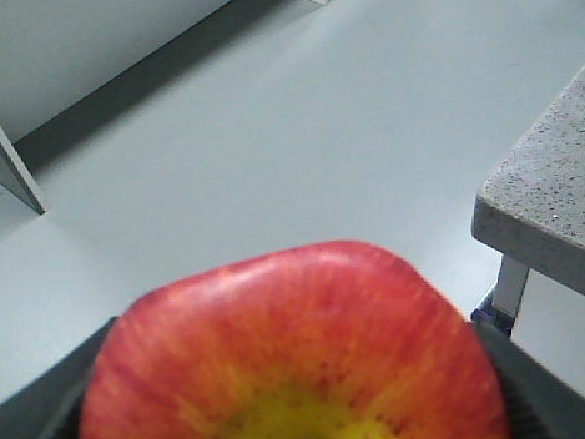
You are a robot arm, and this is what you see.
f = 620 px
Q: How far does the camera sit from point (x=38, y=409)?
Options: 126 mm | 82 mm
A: 82 mm
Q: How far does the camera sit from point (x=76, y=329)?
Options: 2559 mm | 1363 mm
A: 1363 mm
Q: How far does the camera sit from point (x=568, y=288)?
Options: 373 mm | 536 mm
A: 373 mm
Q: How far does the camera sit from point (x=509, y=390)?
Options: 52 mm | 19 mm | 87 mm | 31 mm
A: 87 mm
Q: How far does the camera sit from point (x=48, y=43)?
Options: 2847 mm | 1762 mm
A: 1762 mm
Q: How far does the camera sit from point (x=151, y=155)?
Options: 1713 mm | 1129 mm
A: 1713 mm
